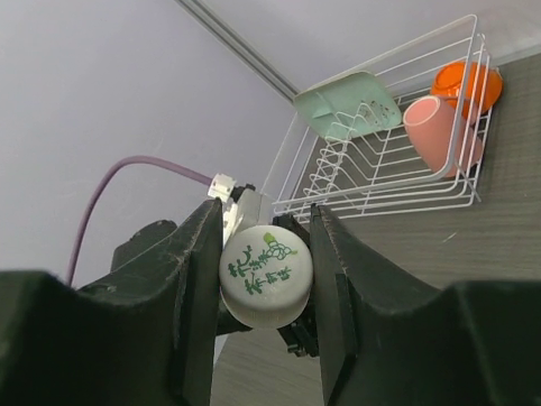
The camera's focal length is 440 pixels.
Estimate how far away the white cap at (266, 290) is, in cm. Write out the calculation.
Actual size ≈ 3.1 cm
Opposite edges: (266, 224), (266, 328)
Apparent size = 328 - 224 = 104 px
Distance = focal length * actual size / apparent size = 440 * 3.1 / 104 = 13.1 cm
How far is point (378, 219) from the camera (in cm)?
73.0
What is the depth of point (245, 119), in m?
1.028
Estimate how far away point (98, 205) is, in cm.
81.5
